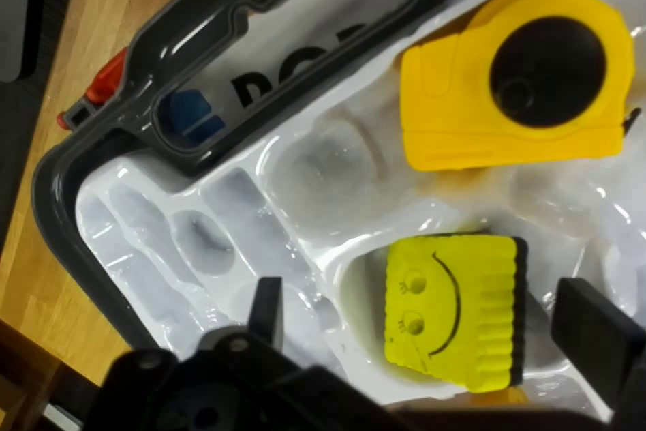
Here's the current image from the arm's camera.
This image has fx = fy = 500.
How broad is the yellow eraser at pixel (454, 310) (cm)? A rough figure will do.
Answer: 5 centimetres.
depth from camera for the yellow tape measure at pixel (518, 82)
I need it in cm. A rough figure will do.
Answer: 13 centimetres.
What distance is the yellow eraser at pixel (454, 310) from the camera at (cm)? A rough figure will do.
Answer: 16 centimetres.
